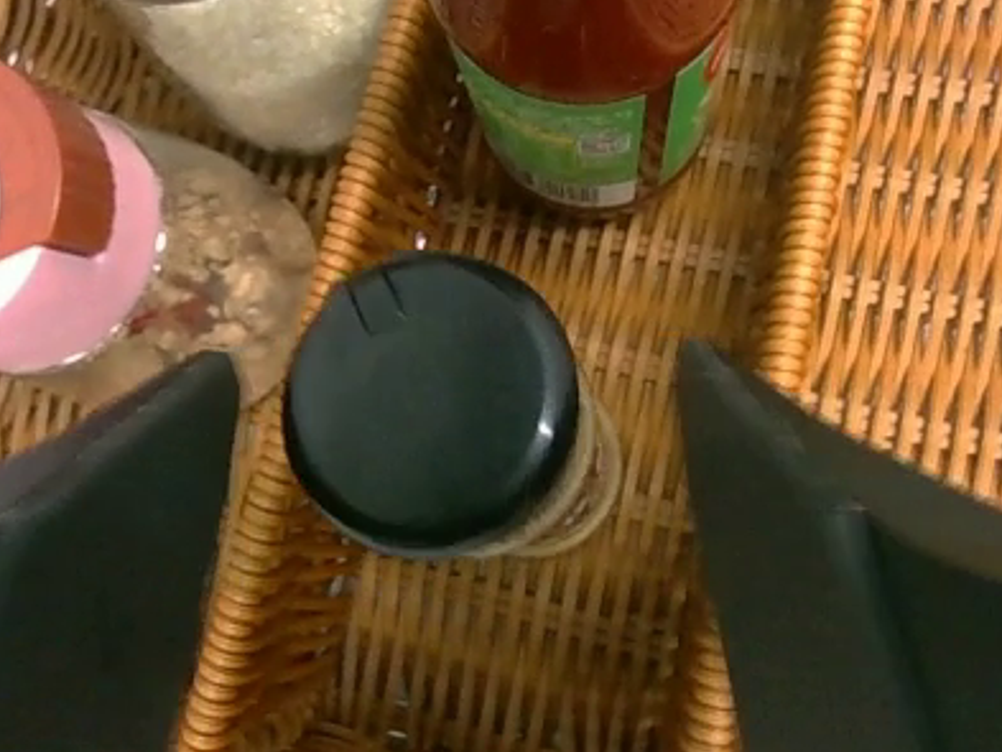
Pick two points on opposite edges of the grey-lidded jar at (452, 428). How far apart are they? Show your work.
Real span ≈ 3.9 cm
Edges: (452, 256), (452, 554)
Span in the image = 554 − 256 = 298 px
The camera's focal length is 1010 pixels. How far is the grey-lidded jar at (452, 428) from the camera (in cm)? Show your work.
Distance = focal length × real span / span in the image = 1010 × 3.9 / 298 = 13.2 cm
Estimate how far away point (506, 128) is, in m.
0.188
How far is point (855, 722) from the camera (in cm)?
7.6
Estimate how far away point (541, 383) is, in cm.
12.9
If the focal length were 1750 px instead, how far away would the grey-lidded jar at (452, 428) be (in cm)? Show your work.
Distance = focal length × real span / span in the image = 1750 × 3.9 / 298 = 22.9 cm
